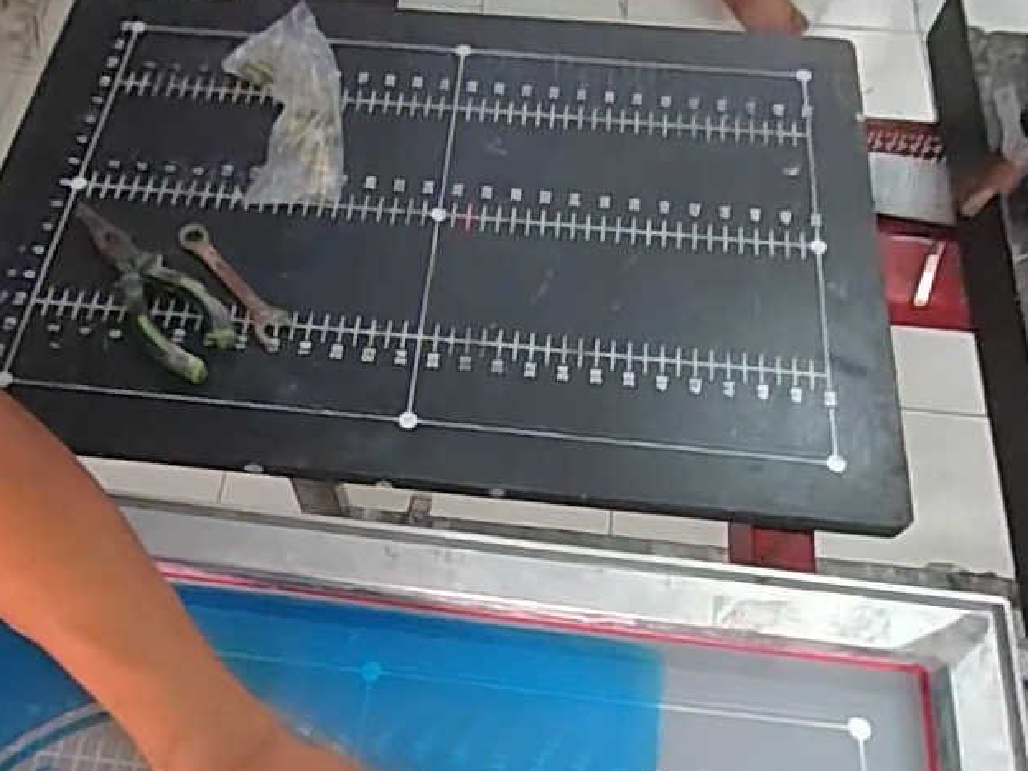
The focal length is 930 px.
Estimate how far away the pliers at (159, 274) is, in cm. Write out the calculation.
Opposite edges: (77, 201), (233, 347)
Actual size parallel to the image plane ≈ 13.5 cm
Size in pixels = √((233 − 77)² + (347 − 201)²) = 214 px
Distance from the camera = focal length × actual size / size in pixels = 930 × 13.5 / 214 = 58.7 cm
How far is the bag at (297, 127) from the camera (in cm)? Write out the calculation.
Opposite edges: (299, 1), (329, 206)
Actual size parallel to the image plane ≈ 14.4 cm
Size in pixels = √((329 − 299)² + (206 − 1)²) = 207 px
Distance from the camera = focal length × actual size / size in pixels = 930 × 14.4 / 207 = 64.7 cm
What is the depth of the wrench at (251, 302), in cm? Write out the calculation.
Opposite edges: (178, 231), (278, 334)
Actual size parallel to the image plane ≈ 9.2 cm
Size in pixels = √((278 − 178)² + (334 − 231)²) = 144 px
Distance from the camera = focal length × actual size / size in pixels = 930 × 9.2 / 144 = 59.4 cm
